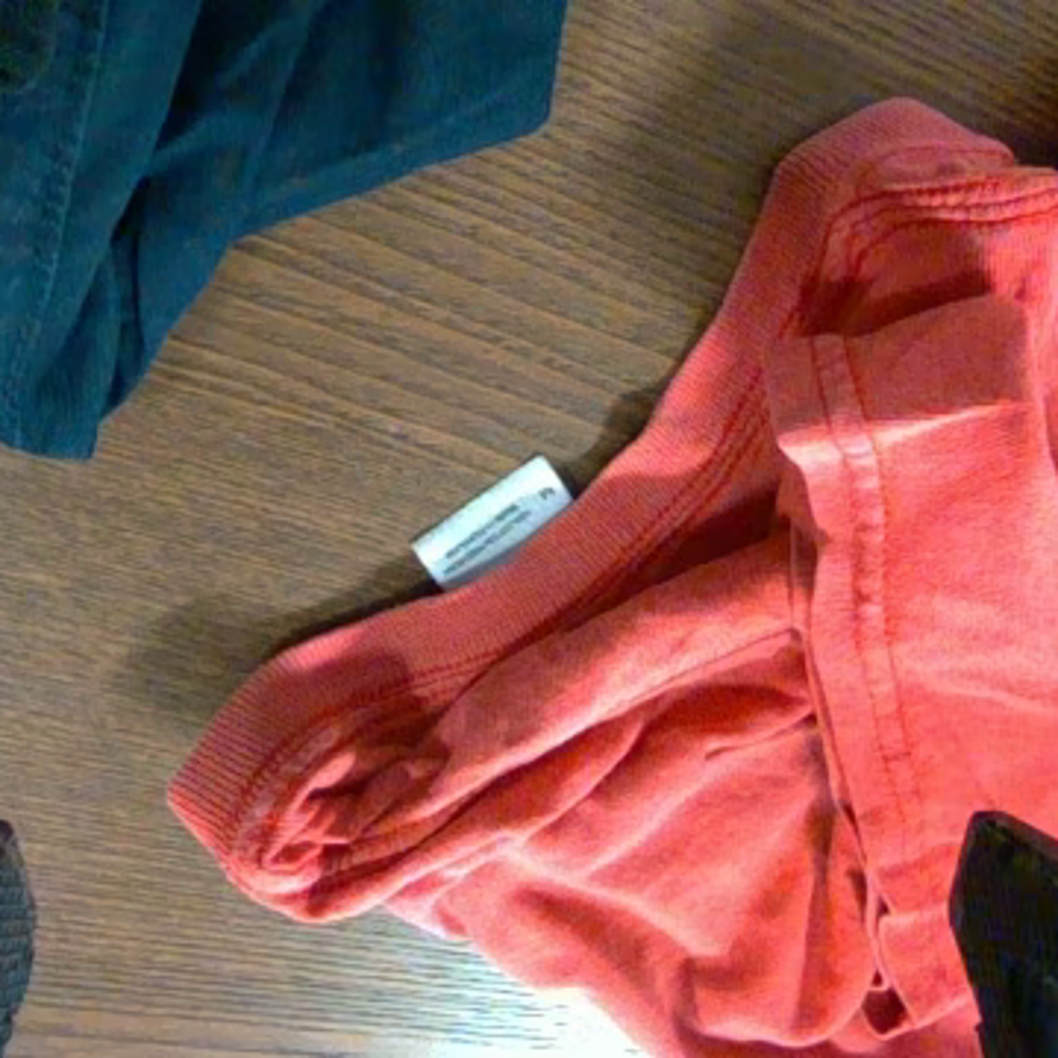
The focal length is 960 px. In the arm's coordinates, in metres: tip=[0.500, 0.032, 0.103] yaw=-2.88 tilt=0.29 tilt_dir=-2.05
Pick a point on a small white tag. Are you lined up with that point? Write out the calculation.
Small white tag: pixel (495, 521)
Where the gripper would land: (396, 568)
Error right in the picture: about 0.021 m
Error up in the picture: about 0.010 m
Picture right, in the arm's axes = (cos(yaw), sin(yaw)) = (cos(-2.88), sin(-2.88)) = (-0.966, -0.259)
Picture up, in the arm's axes = (-sin(yaw), cos(yaw)) = (0.259, -0.966)
Move = error right * picture right + error up * picture up = 0.021 * (-0.966, -0.259) + 0.010 * (0.259, -0.966) = (-0.018, -0.015) m
Target = tip + move = (0.500, 0.032) + (-0.018, -0.015) = (0.482, 0.017) m
Distance to move = sqrt((-0.018)^2 + (-0.015)^2) = 0.023 m
Lined up (within 0.02 m)? 0.023 >= 0.02, so no
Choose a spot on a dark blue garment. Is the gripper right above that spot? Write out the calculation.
Dark blue garment: pixel (233, 177)
Where the gripper would land: (396, 568)
Error right in the picture: about -0.027 m
Error up in the picture: about 0.073 m
Picture right, in the arm's axes = (cos(yaw), sin(yaw)) = (cos(-2.88), sin(-2.88)) = (-0.966, -0.259)
Picture up, in the arm's axes = (-sin(yaw), cos(yaw)) = (0.259, -0.966)
Move = error right * picture right + error up * picture up = -0.027 * (-0.966, -0.259) + 0.073 * (0.259, -0.966) = (0.045, -0.064) m
Target = tip + move = (0.500, 0.032) + (0.045, -0.064) = (0.545, -0.032) m
Distance to move = sqrt(0.045^2 + (-0.064)^2) = 0.078 m
Lined up (within 0.02 m)? 0.078 >= 0.02, so no
